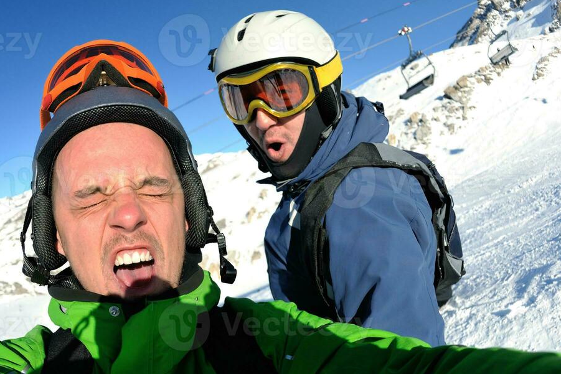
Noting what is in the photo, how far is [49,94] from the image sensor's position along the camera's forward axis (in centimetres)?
289

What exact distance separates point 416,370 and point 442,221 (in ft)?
6.76

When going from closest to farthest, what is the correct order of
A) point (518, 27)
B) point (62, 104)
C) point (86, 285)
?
point (86, 285) < point (62, 104) < point (518, 27)

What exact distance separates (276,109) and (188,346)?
101 inches

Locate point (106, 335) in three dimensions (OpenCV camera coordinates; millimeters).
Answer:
(-845, 720, 1822)

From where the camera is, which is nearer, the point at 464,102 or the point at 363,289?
the point at 363,289

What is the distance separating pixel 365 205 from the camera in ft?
8.31

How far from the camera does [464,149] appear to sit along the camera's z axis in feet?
89.2

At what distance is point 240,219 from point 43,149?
36347 mm

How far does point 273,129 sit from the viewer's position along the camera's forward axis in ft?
12.6

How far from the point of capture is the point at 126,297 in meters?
2.06

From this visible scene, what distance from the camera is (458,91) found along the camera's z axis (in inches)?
1339

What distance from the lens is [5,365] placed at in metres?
1.69

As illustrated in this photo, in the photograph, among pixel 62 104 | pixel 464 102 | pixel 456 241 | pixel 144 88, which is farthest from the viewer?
pixel 464 102

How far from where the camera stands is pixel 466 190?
15.8 metres

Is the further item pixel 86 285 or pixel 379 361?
pixel 86 285

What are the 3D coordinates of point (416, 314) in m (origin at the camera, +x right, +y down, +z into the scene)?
(0.72, 0.70, 2.29)

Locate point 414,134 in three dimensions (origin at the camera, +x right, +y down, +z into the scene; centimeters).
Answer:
(973, -390, 3168)

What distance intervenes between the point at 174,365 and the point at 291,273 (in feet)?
5.21

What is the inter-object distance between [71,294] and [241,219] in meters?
36.8

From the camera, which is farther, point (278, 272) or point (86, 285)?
point (278, 272)

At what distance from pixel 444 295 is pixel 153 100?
2.91 meters

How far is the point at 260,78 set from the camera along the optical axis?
4.10 m
